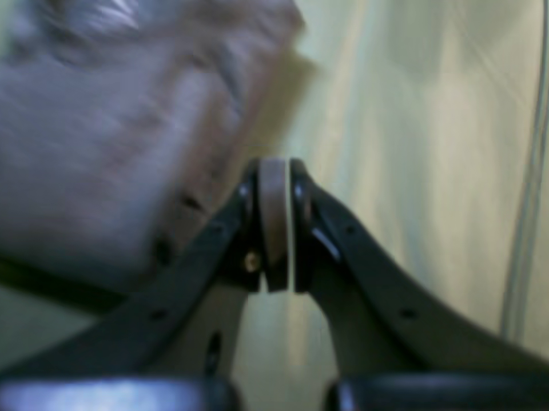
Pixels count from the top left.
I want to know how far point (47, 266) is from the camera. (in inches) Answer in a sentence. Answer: Point (47, 266) lies at roughly 6.8 in from the camera.
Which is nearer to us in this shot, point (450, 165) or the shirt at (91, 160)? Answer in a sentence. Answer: Looking at point (450, 165) and the shirt at (91, 160), what sits nearer the lens is the shirt at (91, 160).
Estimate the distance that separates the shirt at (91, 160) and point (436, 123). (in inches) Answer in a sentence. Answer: A straight line from the shirt at (91, 160) to point (436, 123) would be 8.6 in long.
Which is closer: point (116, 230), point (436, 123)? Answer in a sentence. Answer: Depth-wise, of point (116, 230) and point (436, 123), the nearer is point (116, 230).
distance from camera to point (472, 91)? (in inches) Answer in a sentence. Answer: The scene depth at point (472, 91) is 8.6 in.
